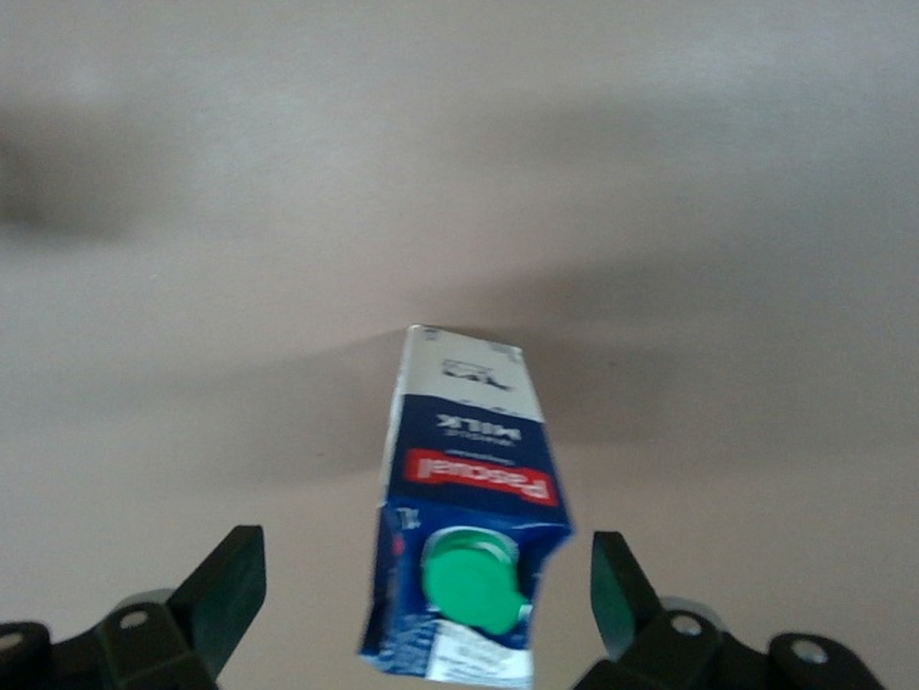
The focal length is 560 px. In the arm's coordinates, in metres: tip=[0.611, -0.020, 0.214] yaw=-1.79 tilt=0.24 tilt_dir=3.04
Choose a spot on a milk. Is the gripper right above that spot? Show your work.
Milk: pixel (467, 467)
Spot straight below the gripper: (431, 505)
Gap right in the picture ≈ 0.013 m
Gap up in the picture ≈ 0.000 m
Picture right, in the arm's axes = (cos(yaw), sin(yaw)) = (cos(-1.79), sin(-1.79)) = (-0.217, -0.976)
Picture up, in the arm's axes = (-sin(yaw), cos(yaw)) = (0.976, -0.217)
Move = gap right × picture right + gap up × picture up = 0.013 × (-0.217, -0.976) + 0.000 × (0.976, -0.217) = (-0.003, -0.013) m
Target = tip + move = (0.611, -0.020) + (-0.003, -0.013) = (0.608, -0.033) m
Distance to move = √((-0.003)² + (-0.013)²) = 0.013 m
Lined up (within 0.02 m)? 0.013 < 0.02, so yes
